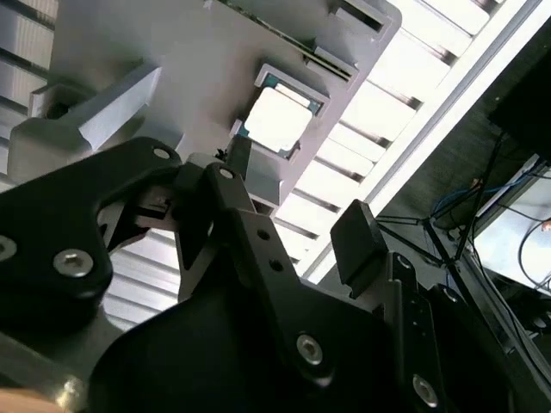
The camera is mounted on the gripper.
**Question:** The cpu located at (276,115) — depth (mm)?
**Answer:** 262

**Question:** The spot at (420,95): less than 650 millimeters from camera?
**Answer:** yes

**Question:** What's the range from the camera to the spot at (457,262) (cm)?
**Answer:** 103.8

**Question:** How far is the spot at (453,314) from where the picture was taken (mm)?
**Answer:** 100

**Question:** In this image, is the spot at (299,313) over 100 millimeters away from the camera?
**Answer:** no

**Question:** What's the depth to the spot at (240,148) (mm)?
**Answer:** 138

